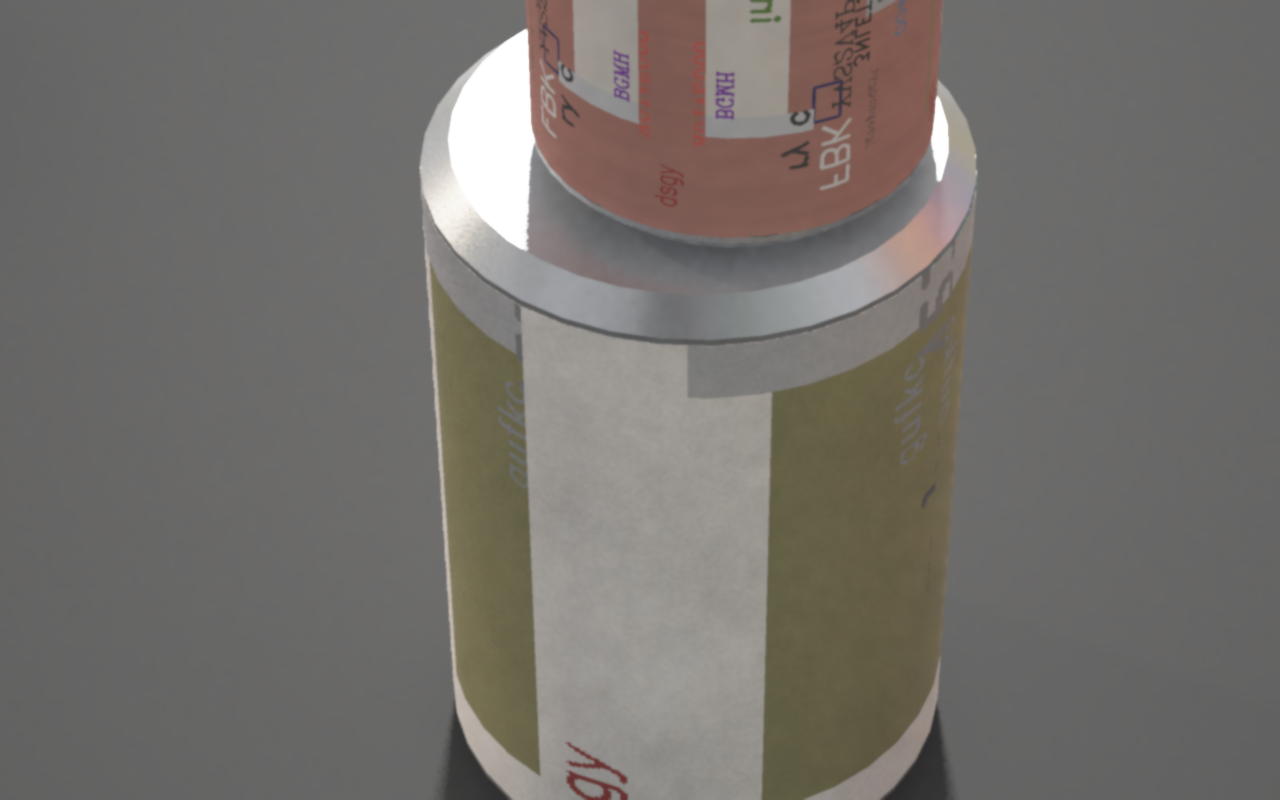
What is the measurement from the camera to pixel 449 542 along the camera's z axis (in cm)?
48.2

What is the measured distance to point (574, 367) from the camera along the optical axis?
0.43 metres

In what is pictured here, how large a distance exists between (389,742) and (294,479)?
0.06 metres

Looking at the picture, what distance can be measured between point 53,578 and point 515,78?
0.14 m

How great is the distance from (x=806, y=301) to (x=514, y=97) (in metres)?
0.06

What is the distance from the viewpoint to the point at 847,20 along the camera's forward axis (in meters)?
0.40

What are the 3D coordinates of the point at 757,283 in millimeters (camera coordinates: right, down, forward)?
(15, -15, 422)

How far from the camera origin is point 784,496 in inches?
17.34

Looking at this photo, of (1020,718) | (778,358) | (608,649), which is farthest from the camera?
(1020,718)

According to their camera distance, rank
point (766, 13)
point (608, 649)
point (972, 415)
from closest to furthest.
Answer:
point (766, 13)
point (608, 649)
point (972, 415)

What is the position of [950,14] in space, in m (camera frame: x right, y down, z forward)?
(0.060, -0.075, 0.650)

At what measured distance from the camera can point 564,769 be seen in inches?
19.00

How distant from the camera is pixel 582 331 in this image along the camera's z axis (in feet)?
1.39

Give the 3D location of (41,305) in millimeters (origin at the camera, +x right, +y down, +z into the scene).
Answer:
(-105, -17, 588)

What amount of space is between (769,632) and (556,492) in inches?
1.45

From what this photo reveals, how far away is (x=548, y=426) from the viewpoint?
438 millimetres

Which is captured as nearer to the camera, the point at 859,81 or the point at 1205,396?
the point at 859,81

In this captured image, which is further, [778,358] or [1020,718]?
[1020,718]

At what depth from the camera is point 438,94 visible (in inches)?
24.88

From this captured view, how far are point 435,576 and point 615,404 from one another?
11.6 centimetres

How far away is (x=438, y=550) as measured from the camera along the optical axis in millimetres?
543

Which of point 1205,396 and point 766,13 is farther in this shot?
point 1205,396

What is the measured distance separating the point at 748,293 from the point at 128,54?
9.98 inches
